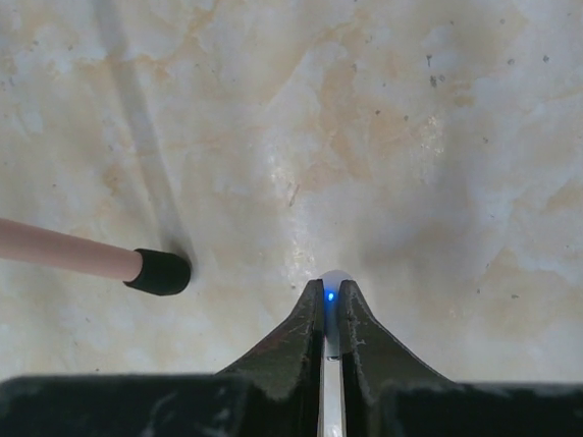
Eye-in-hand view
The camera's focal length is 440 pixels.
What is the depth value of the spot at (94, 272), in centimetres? 18.3cm
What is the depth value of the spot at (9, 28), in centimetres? 23.1cm
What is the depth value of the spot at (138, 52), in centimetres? 19.9cm
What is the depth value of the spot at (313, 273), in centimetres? 18.6cm
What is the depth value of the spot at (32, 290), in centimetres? 27.9cm
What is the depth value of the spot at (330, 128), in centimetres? 16.7cm
